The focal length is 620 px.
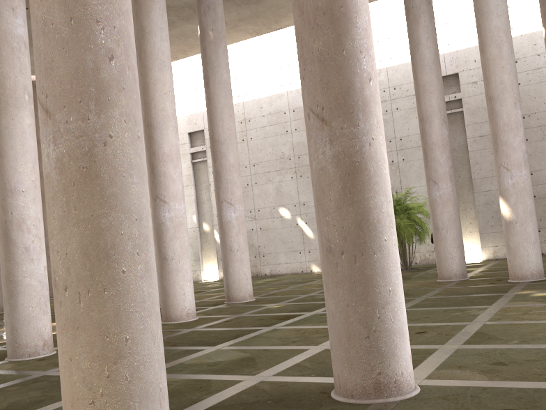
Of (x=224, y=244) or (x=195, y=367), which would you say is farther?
(x=224, y=244)

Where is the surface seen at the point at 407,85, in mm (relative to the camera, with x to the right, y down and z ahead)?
(5474, -4860, 25307)

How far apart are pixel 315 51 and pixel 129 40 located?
209cm

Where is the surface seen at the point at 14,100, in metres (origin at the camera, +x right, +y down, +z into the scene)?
(-4.69, -1.90, 11.04)

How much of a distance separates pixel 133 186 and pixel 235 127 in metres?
13.3

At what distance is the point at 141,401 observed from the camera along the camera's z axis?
4.47 m

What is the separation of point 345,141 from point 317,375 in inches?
114

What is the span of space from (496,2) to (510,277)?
270 inches

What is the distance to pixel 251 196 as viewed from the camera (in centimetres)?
2882

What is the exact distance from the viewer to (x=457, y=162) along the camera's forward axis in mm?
24590

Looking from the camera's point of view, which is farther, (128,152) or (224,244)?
(224,244)

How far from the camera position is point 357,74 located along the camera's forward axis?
6130mm

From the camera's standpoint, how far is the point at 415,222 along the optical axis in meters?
23.1

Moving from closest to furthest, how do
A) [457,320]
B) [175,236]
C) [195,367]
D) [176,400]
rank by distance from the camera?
[176,400] → [195,367] → [457,320] → [175,236]

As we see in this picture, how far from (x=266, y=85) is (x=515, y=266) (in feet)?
52.8

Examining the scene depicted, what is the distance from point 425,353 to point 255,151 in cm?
2140

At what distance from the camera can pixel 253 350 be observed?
9.40 m

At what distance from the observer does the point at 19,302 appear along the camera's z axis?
35.3 feet

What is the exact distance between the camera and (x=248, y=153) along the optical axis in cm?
2888

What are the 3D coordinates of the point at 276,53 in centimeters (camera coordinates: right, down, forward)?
(17, -692, 2818)

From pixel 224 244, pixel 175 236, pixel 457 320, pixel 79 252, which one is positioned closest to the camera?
pixel 79 252

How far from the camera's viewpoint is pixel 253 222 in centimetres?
2876
